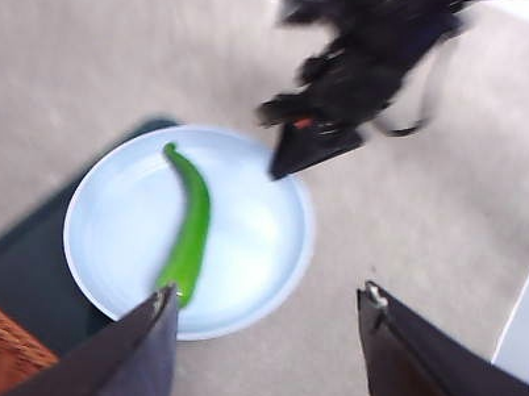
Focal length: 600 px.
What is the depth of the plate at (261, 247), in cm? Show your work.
True span ~ 22.9 cm
Edges: (75, 195), (305, 266)
Span in pixels = sqrt((305 - 75)**2 + (266 - 195)**2) = 241 px
Depth = focal length * true span / span in pixels = 600 * 22.9 / 241 = 57.0 cm
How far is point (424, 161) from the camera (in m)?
0.664
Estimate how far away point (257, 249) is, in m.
0.568
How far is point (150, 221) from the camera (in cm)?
57.2
